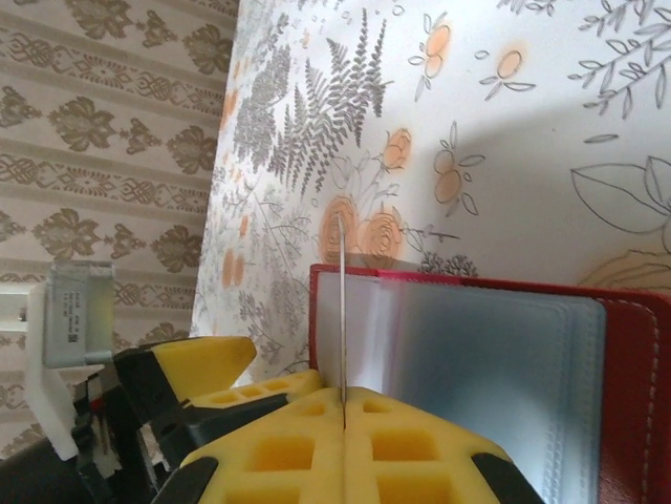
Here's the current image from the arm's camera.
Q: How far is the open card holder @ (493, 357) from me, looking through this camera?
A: 10.7 cm
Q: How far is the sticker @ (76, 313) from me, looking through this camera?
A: 15.9 cm
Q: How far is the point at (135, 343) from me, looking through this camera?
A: 57.5 cm
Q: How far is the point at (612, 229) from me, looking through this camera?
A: 9.5 cm
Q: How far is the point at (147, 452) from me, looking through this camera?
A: 17.7 cm
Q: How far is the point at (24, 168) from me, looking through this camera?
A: 49.0 cm
